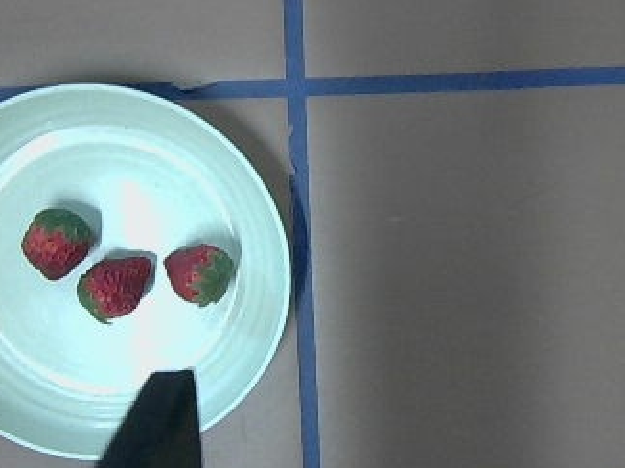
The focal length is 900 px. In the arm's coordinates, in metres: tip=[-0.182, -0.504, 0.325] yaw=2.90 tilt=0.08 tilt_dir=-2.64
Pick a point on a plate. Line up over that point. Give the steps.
Plate: at (0, 355)
Going straight down, the gripper lands at: (399, 161)
Offset right in the picture ≈ -0.214 m
Offset up in the picture ≈ -0.097 m
Picture right, in the arm's axes = (cos(yaw), sin(yaw)) = (cos(2.90), sin(2.90)) = (-0.971, 0.239)
Picture up, in the arm's axes = (-sin(yaw), cos(yaw)) = (-0.239, -0.971)
Move = offset right × picture right + offset up × picture up = -0.214 × (-0.971, 0.239) + (-0.097) × (-0.239, -0.971) = (0.231, 0.043) m
Goal = tip + move = (-0.182, -0.504) + (0.231, 0.043) = (0.049, -0.461) m
Distance to move = √(0.231² + 0.043²) = 0.235 m
Lined up already (within 0.02 m)? 0.235 ≥ 0.02, so no
